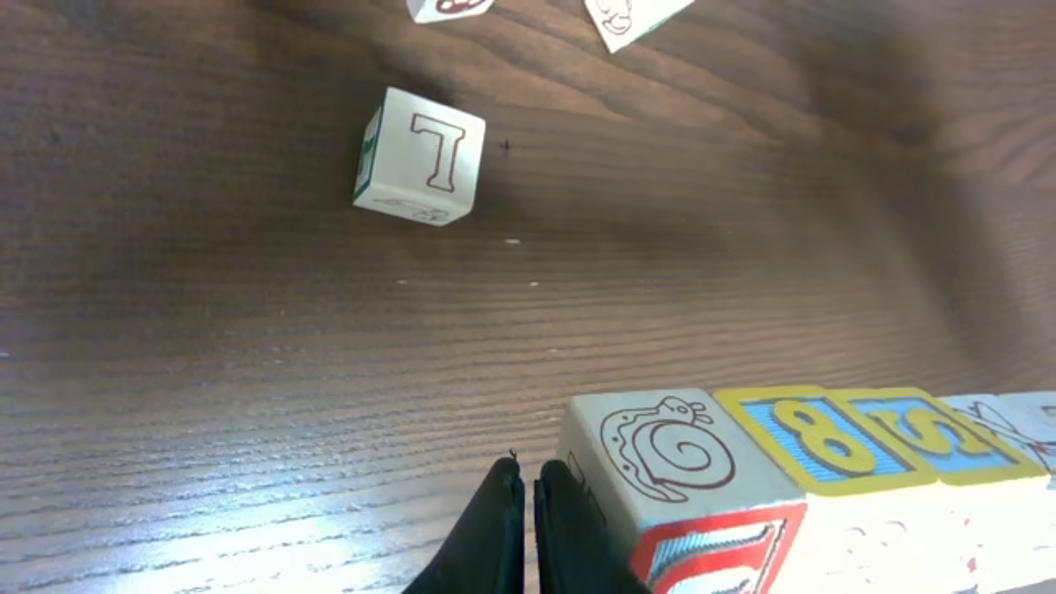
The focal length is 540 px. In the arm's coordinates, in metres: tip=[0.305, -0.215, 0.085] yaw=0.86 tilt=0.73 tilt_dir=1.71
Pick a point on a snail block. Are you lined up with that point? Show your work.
Snail block: pixel (669, 454)
Going straight down, the gripper lands at: (526, 488)
Gap right in the image ~ 0.012 m
Gap up in the image ~ 0.009 m
Image right, in the arm's axes = (cos(yaw), sin(yaw)) = (cos(0.86), sin(0.86)) = (0.652, 0.758)
Image up, in the arm's axes = (-sin(yaw), cos(yaw)) = (-0.758, 0.652)
Move = gap right * image right + gap up * image up = 0.012 * (0.652, 0.758) + 0.009 * (-0.758, 0.652) = (0.001, 0.015) m
Target = tip + move = (0.305, -0.215) + (0.001, 0.015) = (0.306, -0.200) m
Length of the move = sqrt(0.001**2 + 0.015**2) = 0.015 m
Lined up (within 0.02 m)? 0.015 < 0.02, so yes
